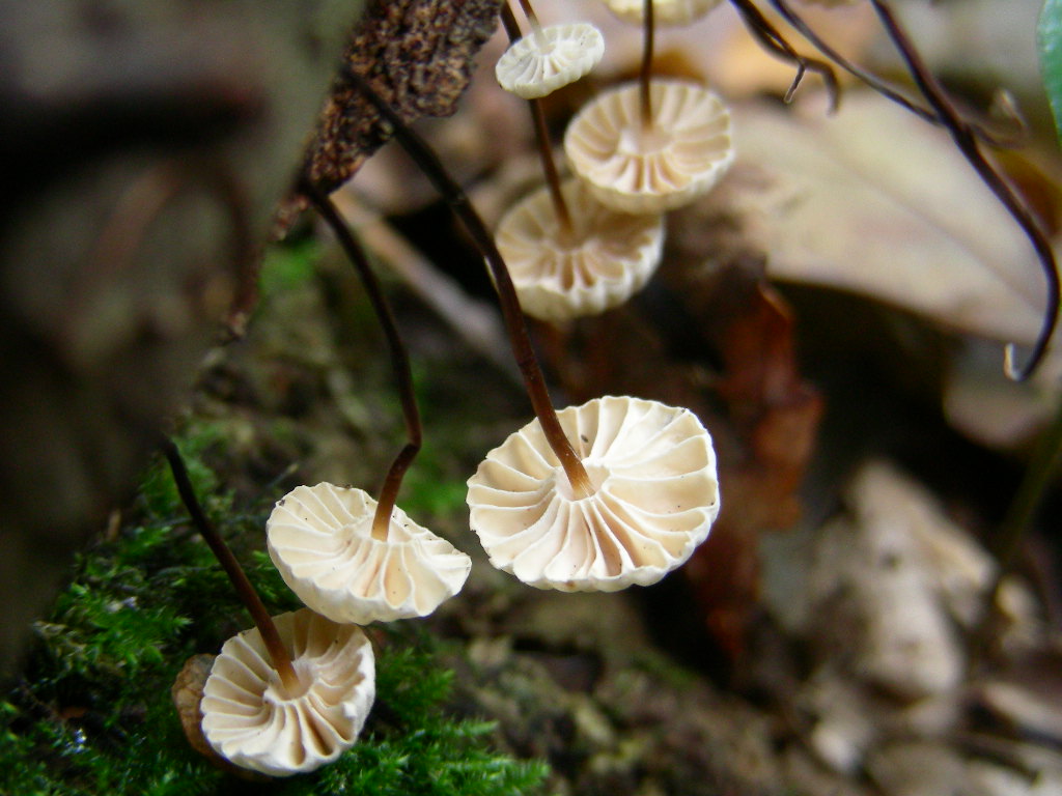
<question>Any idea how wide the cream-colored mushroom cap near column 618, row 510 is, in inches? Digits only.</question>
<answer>0.4</answer>
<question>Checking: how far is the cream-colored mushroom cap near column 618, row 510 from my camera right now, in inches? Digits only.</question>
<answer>2.3</answer>
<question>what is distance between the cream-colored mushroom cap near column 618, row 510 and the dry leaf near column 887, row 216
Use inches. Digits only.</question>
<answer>1.7</answer>
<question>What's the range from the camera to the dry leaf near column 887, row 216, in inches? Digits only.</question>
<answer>3.6</answer>
